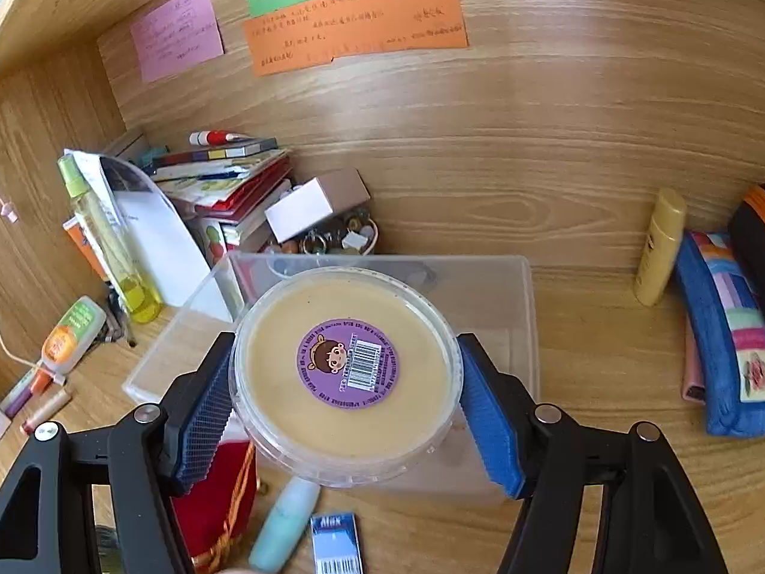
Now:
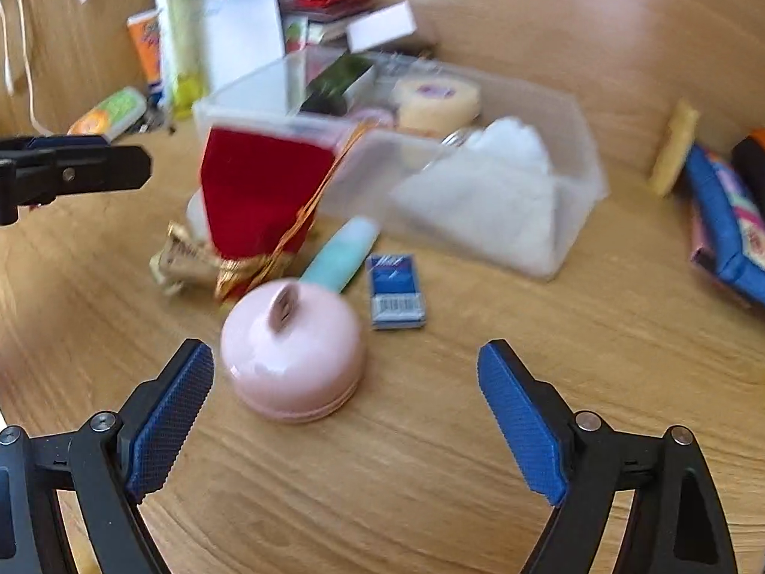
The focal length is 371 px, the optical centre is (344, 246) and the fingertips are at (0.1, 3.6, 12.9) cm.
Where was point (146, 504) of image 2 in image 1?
out of view
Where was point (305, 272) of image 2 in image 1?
[253, 548]
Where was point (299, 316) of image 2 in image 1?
out of view
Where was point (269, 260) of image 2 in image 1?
[217, 550]
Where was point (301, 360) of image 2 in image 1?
out of view
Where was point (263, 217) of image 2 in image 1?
[200, 523]
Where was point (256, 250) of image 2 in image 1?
[202, 549]
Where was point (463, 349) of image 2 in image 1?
out of view
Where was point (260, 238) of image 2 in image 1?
[202, 540]
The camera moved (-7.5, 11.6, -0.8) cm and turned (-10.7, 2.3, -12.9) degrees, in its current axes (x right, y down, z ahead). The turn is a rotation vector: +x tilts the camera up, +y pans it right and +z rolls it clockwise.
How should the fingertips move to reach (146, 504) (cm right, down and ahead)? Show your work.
Match in image 1: out of view, so can't triangulate
Estimated depth: about 11.6 cm
Right of the camera: about -8.8 cm
Down from the camera: about 11.4 cm
Offset = (right, down, depth) - fingertips = (-8.8, 11.4, 11.6) - (0.1, 3.6, 12.9) = (-8.9, 7.8, -1.3) cm
If I closed now, would that point be between the fingertips? no
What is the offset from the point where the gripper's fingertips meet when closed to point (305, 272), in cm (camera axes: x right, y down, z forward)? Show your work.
Match in image 1: (253, 548)
Lens distortion: too large to triangulate
Estimated depth: about 20.5 cm
Right of the camera = (x - centre x) * depth / focal length = (305 - 344) * 20.5 / 371 = -2.2 cm
Down from the camera = (y - centre y) * depth / focal length = (272 - 246) * 20.5 / 371 = 1.4 cm
Offset = (right, down, depth) - fingertips = (-2.2, 1.4, 20.5) - (0.1, 3.6, 12.9) = (-2.3, -2.2, 7.6) cm
If I closed now, would that point be between the fingertips? no
